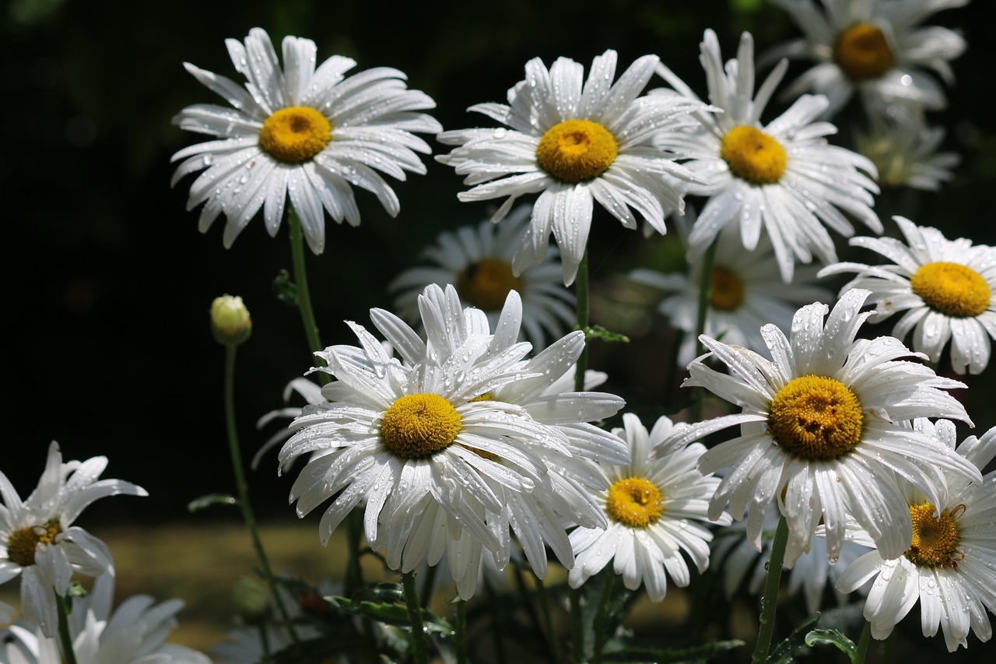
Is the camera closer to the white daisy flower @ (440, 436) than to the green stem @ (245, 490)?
Yes.

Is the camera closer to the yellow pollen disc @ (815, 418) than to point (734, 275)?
Yes.

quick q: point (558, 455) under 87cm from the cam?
Yes.

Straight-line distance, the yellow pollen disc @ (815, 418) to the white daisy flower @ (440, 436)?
About 94mm.

